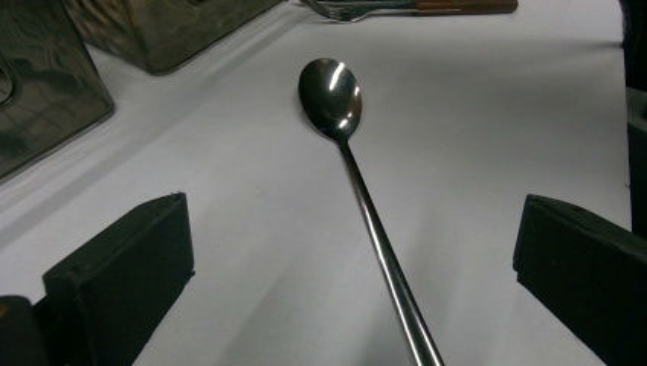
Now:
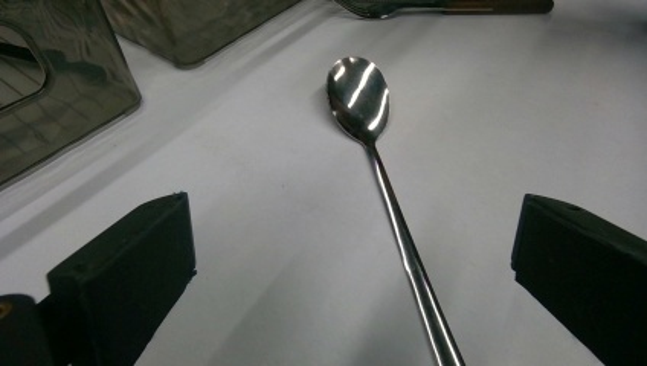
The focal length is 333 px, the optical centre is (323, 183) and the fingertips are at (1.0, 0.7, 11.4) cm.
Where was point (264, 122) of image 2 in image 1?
[238, 125]
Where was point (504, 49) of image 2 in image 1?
[473, 48]
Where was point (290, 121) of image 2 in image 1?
[264, 122]
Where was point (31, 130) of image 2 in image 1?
[1, 140]
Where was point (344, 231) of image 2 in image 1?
[318, 227]
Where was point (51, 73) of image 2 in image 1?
[17, 82]
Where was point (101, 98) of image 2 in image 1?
[73, 106]
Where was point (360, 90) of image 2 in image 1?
[331, 90]
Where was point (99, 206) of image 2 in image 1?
[73, 214]
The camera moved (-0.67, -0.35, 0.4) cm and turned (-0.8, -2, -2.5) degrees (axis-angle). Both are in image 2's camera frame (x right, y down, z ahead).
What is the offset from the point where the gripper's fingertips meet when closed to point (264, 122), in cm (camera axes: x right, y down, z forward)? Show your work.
Same point in image 1: (238, 125)
Lens distortion: small
With the camera's turn undone = (238, 125) rotated by (0.8, 2, 2.5) degrees = (253, 117)
Parallax in x = 253 − 264 = -11 px
Pixels from centre = 253 − 323 = -70 px
Depth = (focal length × move right − pixels from centre × move ahead) / parallax = (333 × (-0.67) − (-70) × 0.4) / (-11) = (-223.11 − (-28)) / (-11) = -195.11 / (-11) = 17.7 cm
Right of the camera = (x − centre x) × depth / focal length = (264 − 323) × 17.7 / 333 = -3.1 cm
Down from the camera = (y − centre y) × depth / focal length = (122 − 183) × 17.7 / 333 = -3.2 cm
From the fingertips = (right, down, depth) − fingertips = (-3.1, -3.2, 17.7) − (1.0, 0.7, 11.4) = (-4.1, -3.9, 6.3) cm
Would closing now pinch that exact spot? no
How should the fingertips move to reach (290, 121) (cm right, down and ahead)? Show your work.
Same point in image 1: (264, 122)
Lens distortion: small
With the camera's turn undone = (264, 122) rotated by (0.8, 2, 2.5) degrees = (279, 115)
Parallax in x = 279 − 290 = -11 px
Pixels from centre = 279 − 323 = -44 px
Depth = (focal length × move right − pixels from centre × move ahead) / parallax = (333 × (-0.67) − (-44) × 0.4) / (-11) = (-223.11 − (-17.6)) / (-11) = -205.51 / (-11) = 18.7 cm
Right of the camera = (x − centre x) × depth / focal length = (290 − 323) × 18.7 / 333 = -1.9 cm
Down from the camera = (y − centre y) × depth / focal length = (121 − 183) × 18.7 / 333 = -3.5 cm
From the fingertips = (right, down, depth) − fingertips = (-1.9, -3.5, 18.7) − (1.0, 0.7, 11.4) = (-2.9, -4.2, 7.3) cm
Would closing now pinch that exact spot? no
